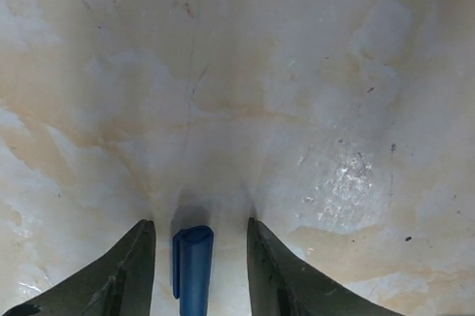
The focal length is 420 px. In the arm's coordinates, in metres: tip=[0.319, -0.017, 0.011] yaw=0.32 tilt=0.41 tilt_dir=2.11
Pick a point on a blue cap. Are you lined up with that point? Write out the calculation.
Blue cap: at (191, 239)
Spot straight below the gripper: (200, 231)
Offset right in the image: about -0.002 m
Offset up in the image: about 0.000 m
Image right, in the arm's axes = (cos(yaw), sin(yaw)) = (cos(0.32), sin(0.32)) = (0.949, 0.315)
Image up, in the arm's axes = (-sin(yaw), cos(yaw)) = (-0.315, 0.949)
Move = offset right * image right + offset up * image up = -0.002 * (0.949, 0.315) + 0.000 * (-0.315, 0.949) = (-0.002, -0.001) m
Goal = tip + move = (0.319, -0.017) + (-0.002, -0.001) = (0.317, -0.018) m
Distance to move = sqrt((-0.002)^2 + (-0.001)^2) = 0.002 m
Lined up (within 0.02 m)? 0.002 < 0.02, so yes
